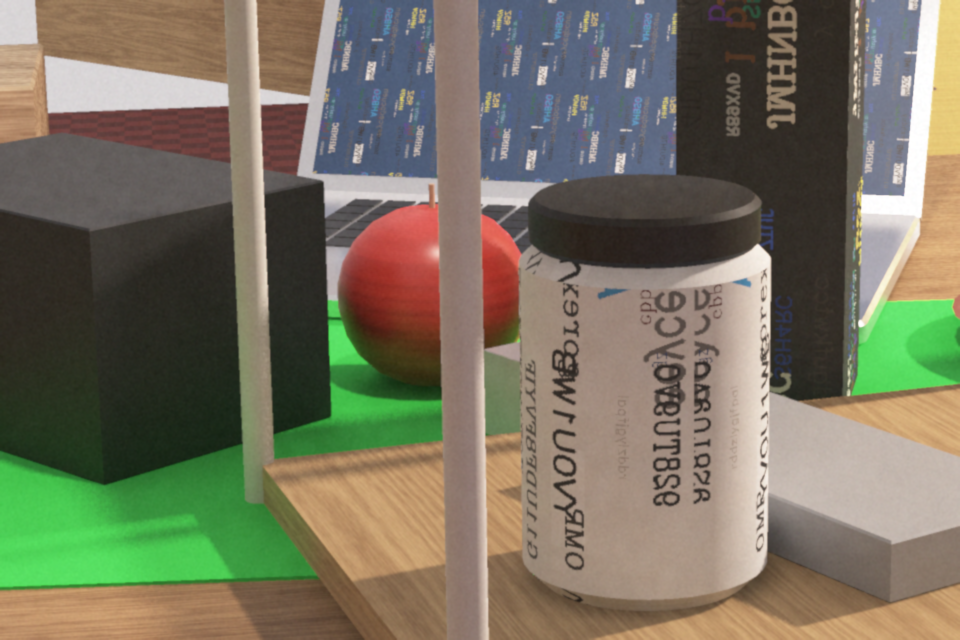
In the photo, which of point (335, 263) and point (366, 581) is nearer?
point (366, 581)

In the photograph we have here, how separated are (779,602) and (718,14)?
0.935 ft

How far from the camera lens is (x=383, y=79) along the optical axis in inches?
56.05

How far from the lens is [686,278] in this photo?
740 mm

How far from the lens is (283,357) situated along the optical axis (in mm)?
999

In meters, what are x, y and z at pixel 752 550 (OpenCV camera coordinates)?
(0.084, 0.071, 0.776)

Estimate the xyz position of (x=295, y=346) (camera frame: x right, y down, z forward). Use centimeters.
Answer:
(-7.4, 1.1, 100.3)

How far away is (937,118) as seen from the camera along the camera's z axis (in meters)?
2.38

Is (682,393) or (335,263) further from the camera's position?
(335,263)

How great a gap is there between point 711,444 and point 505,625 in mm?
83

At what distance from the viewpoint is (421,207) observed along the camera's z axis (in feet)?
3.47

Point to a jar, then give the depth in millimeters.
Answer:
[644,390], 745 millimeters

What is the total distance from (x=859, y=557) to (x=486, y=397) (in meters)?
0.25

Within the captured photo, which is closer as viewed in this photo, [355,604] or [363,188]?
[355,604]

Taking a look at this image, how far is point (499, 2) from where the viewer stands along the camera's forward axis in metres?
1.42

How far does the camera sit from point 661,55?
138.7cm

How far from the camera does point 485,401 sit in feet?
3.27

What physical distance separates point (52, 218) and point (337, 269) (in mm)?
302
